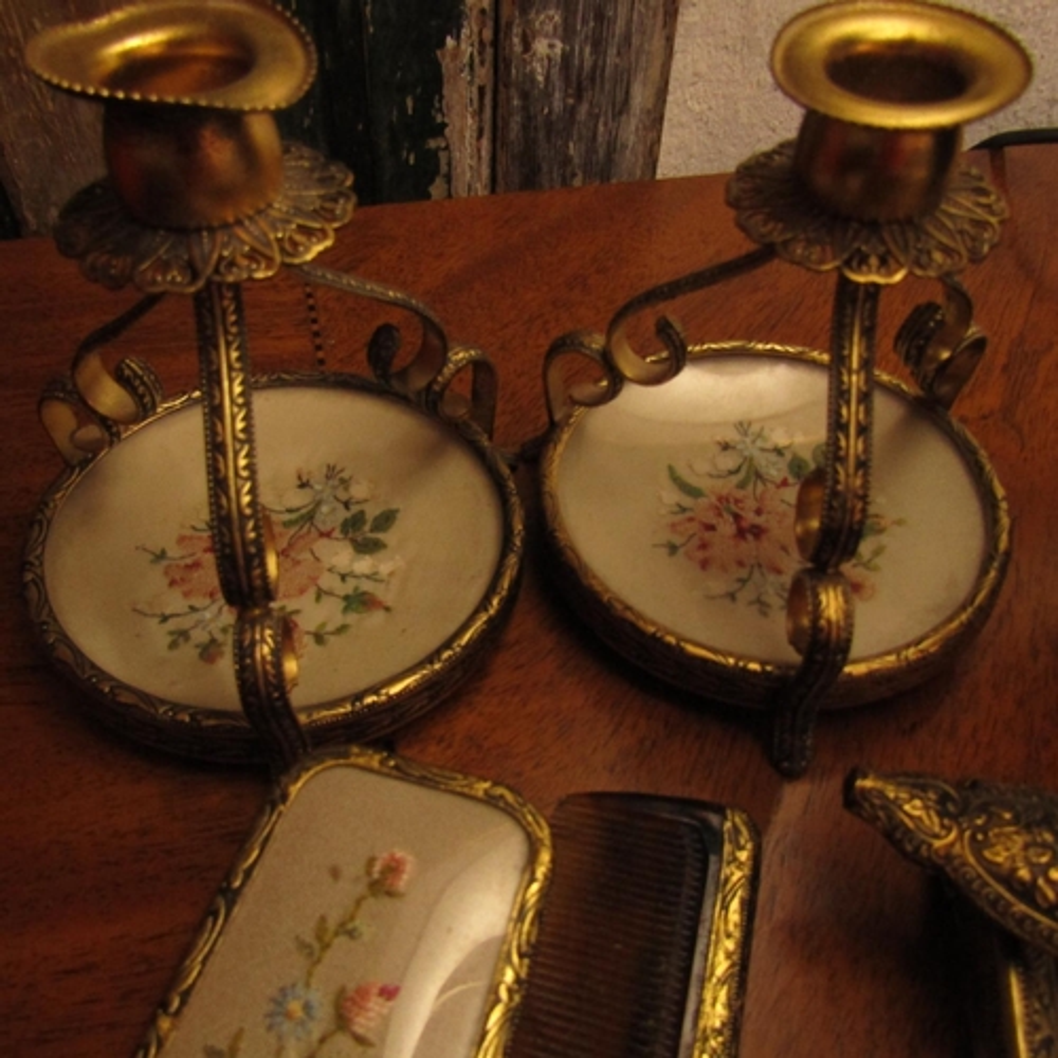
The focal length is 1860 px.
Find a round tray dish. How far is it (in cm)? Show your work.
Location: (339, 544)
Endpoints: (30, 608), (521, 523)
Span in pixels = √((521 − 30)² + (608 − 523)²) = 498 px
Real span ≈ 10.3 cm
Distance from the camera = focal length × real span / span in pixels = 1860 × 10.3 / 498 = 38.5 cm
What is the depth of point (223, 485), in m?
0.322
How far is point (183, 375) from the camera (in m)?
0.443
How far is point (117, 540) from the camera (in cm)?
38.8
